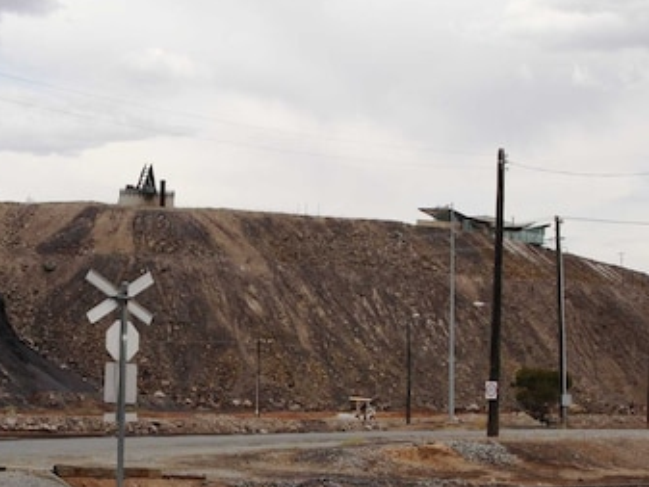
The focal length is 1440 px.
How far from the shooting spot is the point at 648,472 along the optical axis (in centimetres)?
4134

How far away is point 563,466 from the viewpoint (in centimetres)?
4014

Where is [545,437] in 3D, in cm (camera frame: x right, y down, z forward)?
(677, 602, 4534)

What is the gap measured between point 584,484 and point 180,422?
37.0 m

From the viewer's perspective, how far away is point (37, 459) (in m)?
32.7

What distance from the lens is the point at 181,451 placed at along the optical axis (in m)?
36.9

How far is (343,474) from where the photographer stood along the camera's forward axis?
32.2 meters

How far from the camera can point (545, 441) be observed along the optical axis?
43.2 meters

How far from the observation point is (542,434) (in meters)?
50.0

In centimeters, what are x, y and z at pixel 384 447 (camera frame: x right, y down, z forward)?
(154, 534, 3788)

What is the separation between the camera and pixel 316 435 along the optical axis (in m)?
50.4

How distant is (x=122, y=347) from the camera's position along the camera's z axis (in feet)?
70.9

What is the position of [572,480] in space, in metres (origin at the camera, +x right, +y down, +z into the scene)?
(6.00, 5.78, 35.81)
